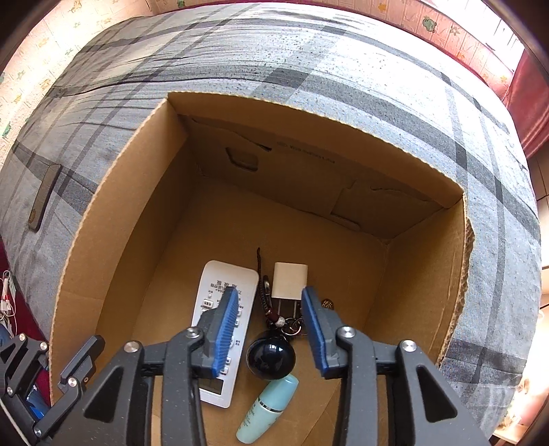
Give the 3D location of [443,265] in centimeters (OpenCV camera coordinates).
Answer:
(10.3, 1.6, 9.3)

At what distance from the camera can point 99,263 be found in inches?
4.20

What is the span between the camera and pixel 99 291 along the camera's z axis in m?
0.109

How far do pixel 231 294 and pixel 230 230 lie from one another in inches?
3.94

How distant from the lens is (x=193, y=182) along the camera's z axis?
200 millimetres

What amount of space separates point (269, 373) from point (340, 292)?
9.6cm

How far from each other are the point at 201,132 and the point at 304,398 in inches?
9.77

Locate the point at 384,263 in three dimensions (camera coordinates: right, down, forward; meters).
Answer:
(0.112, 0.025, 0.185)

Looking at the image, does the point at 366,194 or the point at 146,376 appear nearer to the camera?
the point at 146,376

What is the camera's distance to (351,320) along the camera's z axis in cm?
17.4

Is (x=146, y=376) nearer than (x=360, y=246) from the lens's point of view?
Yes

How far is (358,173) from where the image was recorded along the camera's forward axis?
12.4 cm

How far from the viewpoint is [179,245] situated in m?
0.197

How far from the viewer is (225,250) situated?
195 mm

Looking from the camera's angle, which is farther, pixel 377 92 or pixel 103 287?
pixel 377 92

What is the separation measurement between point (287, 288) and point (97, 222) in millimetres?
144

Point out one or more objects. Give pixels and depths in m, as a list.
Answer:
- teal bottle (268, 415): 0.131 m
- charger (290, 280): 0.161 m
- black ball (271, 357): 0.134 m
- white remote (242, 281): 0.163 m
- cardboard box (113, 192): 0.105 m

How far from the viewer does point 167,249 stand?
197mm
